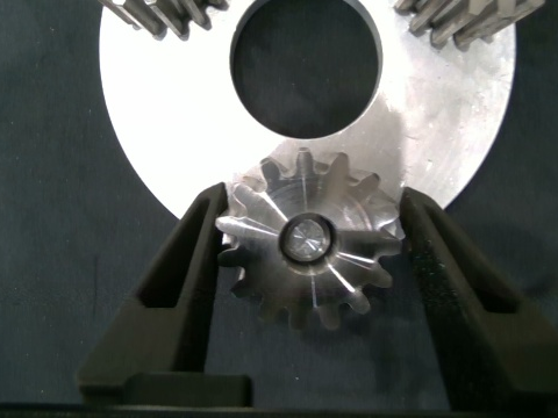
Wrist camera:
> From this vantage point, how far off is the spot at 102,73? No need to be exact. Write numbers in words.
Thirteen centimetres.
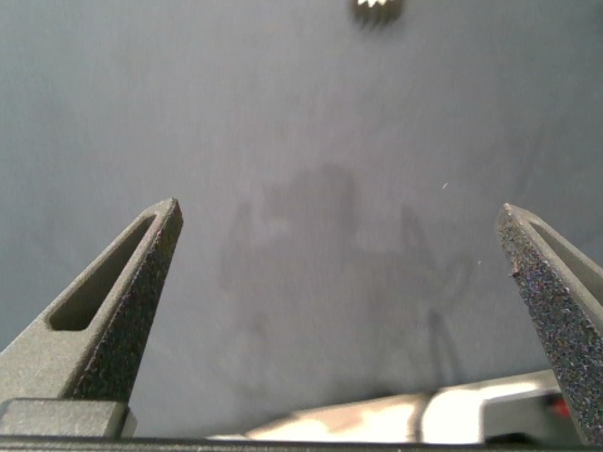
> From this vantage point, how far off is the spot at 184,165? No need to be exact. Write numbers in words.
Twenty-nine centimetres.
